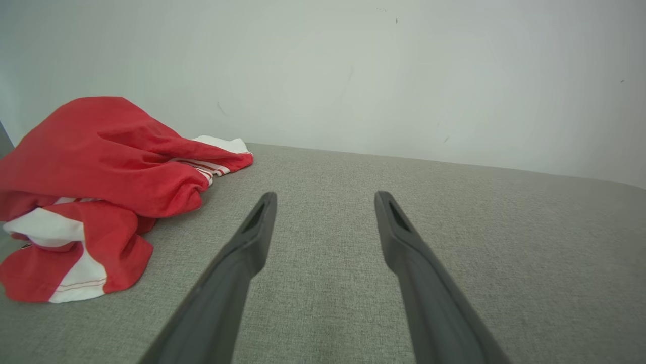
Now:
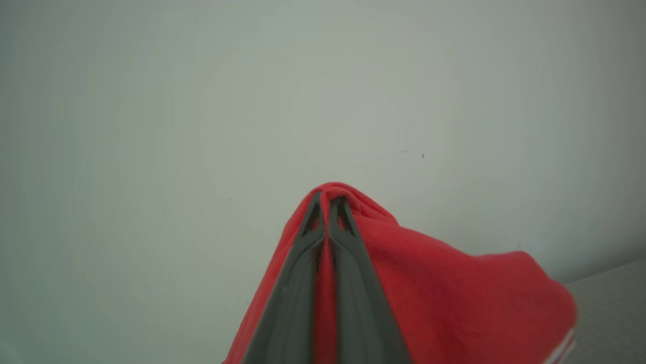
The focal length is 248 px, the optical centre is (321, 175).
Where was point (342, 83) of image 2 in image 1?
out of view
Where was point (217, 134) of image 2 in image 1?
out of view
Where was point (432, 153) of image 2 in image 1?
[408, 14]
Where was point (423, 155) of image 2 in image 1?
[400, 13]
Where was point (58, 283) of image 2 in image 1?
[94, 42]
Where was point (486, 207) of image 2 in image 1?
[435, 77]
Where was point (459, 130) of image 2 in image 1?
[435, 0]
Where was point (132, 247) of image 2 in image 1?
[158, 24]
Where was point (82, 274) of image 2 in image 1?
[114, 38]
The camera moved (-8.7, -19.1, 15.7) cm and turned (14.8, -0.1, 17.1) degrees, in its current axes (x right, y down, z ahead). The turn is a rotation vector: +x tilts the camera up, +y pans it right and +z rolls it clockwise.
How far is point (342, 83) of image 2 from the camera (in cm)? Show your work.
In image 1: out of view, so can't triangulate
Depth ~ 36.7 cm
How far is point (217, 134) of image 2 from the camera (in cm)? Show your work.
In image 1: out of view, so can't triangulate
Depth ~ 37.7 cm
